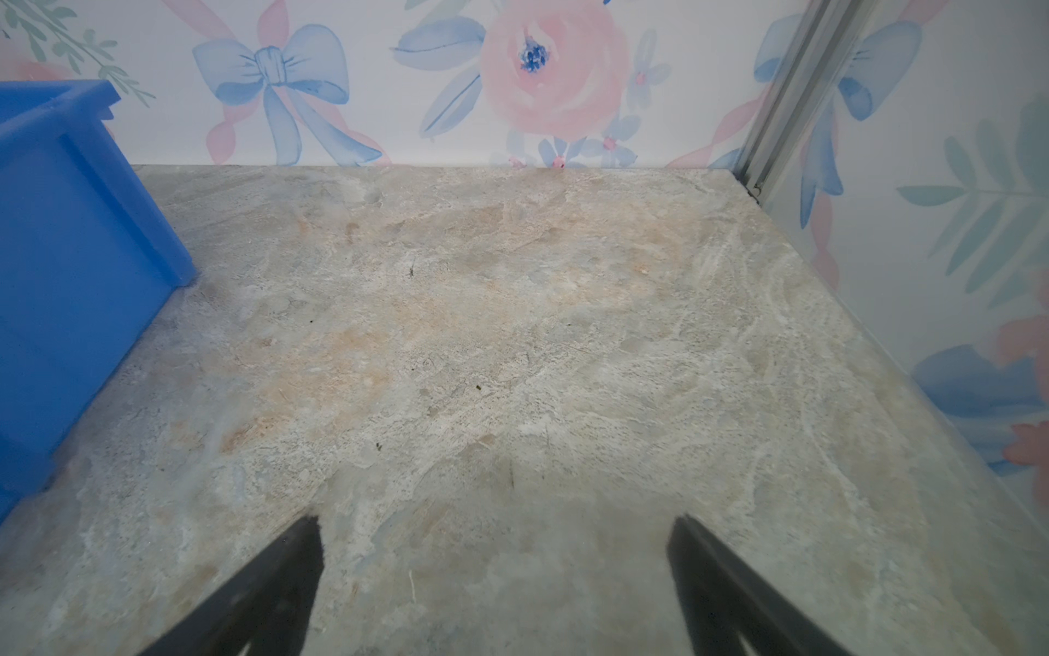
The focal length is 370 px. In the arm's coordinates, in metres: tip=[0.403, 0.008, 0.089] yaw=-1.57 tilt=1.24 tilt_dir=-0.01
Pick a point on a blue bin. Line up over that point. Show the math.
Blue bin: pixel (96, 261)
Going straight down, the gripper lands at: (496, 597)
Offset right in the image ≈ -0.225 m
Offset up in the image ≈ 0.141 m
Image right, in the arm's axes = (cos(yaw), sin(yaw)) = (cos(-1.57), sin(-1.57)) = (0.001, -1.000)
Image up, in the arm's axes = (-sin(yaw), cos(yaw)) = (1.000, 0.001)
Move = offset right × image right + offset up × image up = -0.225 × (0.001, -1.000) + 0.141 × (1.000, 0.001) = (0.141, 0.225) m
New position = tip + move = (0.403, 0.008) + (0.141, 0.225) = (0.544, 0.233) m
Distance to move = √(0.141² + 0.225²) = 0.266 m
Already lined up (within 0.02 m)? 0.266 ≥ 0.02, so no
